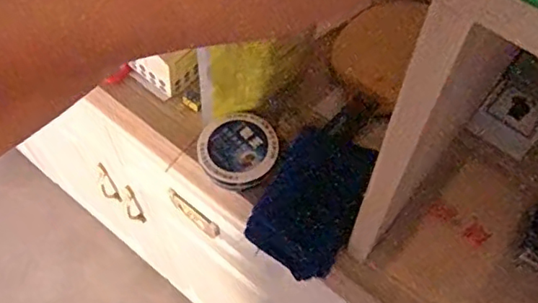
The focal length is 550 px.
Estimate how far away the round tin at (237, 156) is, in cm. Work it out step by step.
Edges: (196, 151), (279, 151)
True size ≈ 7.7 cm
Size in the image = 279 - 196 = 83 px
Depth = focal length × true size / size in the image = 550 × 7.7 / 83 = 51.0 cm
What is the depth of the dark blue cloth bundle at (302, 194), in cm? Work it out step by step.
Edges: (373, 149), (297, 280)
True size ≈ 13.8 cm
Size in the image = √((373 - 297)² + (280 - 149)²) = 151 px
Depth = focal length × true size / size in the image = 550 × 13.8 / 151 = 50.3 cm
